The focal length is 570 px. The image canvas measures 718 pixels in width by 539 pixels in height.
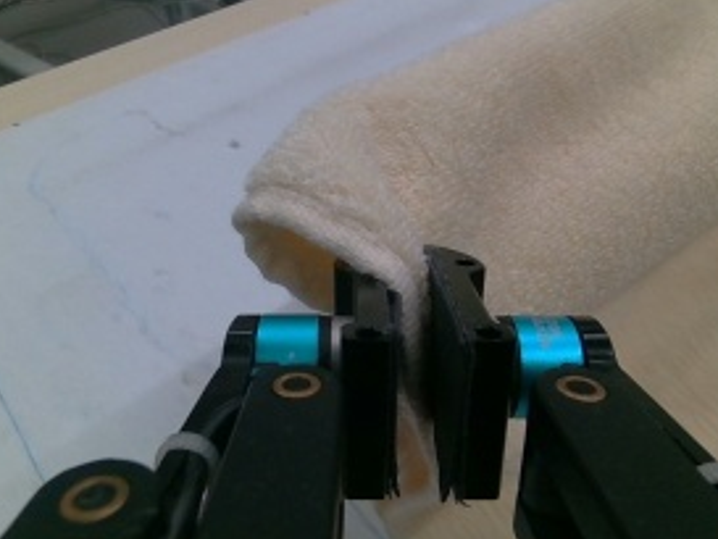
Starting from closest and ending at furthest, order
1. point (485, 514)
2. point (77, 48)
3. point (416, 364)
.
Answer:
point (416, 364)
point (485, 514)
point (77, 48)

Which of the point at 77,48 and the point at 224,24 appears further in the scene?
the point at 77,48

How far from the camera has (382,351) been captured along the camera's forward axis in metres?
0.081

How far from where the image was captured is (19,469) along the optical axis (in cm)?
18.3

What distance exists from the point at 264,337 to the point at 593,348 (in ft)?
0.160

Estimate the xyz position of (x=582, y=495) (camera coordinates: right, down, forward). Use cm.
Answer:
(2.3, 2.4, 6.0)

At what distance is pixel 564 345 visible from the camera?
84mm

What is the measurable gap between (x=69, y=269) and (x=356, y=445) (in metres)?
0.199

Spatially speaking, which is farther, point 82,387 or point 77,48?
point 77,48

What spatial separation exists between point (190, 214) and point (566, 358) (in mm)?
211

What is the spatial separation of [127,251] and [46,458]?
9.3 cm

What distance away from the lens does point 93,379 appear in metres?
0.205

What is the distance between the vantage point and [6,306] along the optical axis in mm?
225

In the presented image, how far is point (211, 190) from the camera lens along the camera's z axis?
27.1cm

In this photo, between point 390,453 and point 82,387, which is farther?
point 82,387

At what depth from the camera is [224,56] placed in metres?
0.353

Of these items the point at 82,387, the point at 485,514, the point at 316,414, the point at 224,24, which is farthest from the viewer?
the point at 224,24

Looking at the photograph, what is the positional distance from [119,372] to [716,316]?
0.756ft

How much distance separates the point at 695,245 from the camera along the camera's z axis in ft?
0.826

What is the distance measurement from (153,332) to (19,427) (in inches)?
2.14

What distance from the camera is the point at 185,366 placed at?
8.21 inches

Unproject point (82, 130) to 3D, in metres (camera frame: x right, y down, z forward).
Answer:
(-0.148, -0.075, 0.301)

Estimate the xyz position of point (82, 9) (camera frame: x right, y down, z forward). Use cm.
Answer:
(-83.1, -78.4, 168.7)
